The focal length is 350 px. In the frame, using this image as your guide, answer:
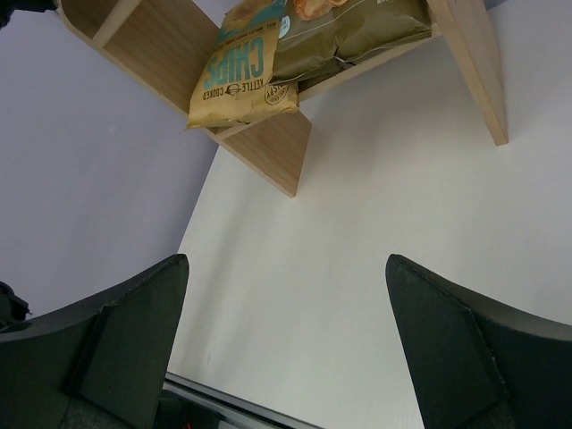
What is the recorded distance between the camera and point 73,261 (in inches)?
31.59

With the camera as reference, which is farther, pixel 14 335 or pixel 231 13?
pixel 231 13

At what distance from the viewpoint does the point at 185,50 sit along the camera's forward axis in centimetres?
55.8

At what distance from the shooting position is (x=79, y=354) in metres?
0.074

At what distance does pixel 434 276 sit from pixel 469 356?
0.118 feet

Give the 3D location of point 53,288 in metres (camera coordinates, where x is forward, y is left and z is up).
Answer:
(0.767, 0.523, -0.155)

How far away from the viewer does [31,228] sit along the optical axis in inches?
29.45

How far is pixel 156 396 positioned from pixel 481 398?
97 millimetres

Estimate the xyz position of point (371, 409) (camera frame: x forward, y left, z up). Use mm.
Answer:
(428, -101, -236)

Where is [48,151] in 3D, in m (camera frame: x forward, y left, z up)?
(0.786, 0.547, 0.152)

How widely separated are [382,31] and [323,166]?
375 millimetres

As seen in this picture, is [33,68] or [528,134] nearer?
[528,134]

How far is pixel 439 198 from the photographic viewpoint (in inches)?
19.76

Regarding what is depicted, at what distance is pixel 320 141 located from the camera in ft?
2.473

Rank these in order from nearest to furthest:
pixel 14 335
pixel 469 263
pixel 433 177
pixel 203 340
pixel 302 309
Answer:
pixel 14 335 < pixel 469 263 < pixel 433 177 < pixel 302 309 < pixel 203 340

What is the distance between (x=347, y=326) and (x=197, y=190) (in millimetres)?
727

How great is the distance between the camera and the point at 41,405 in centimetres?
6.4

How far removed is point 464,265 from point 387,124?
1.029 feet

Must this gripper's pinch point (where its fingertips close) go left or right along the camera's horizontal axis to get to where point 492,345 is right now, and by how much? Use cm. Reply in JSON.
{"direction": "right", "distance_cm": 4.4}

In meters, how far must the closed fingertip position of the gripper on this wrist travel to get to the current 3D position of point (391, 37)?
0.294

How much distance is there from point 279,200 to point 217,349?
32.1cm

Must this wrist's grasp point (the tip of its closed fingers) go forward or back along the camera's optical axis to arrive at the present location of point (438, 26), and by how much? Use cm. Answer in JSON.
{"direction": "forward", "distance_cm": 18.7}

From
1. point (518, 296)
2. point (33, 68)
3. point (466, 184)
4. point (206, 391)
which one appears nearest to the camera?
point (518, 296)

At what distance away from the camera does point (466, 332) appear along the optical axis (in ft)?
0.272

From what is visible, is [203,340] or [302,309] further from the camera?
[203,340]

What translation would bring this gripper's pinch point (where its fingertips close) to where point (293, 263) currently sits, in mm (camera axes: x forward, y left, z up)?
(488, -9, -62)

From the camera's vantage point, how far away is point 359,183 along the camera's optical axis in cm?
61.9
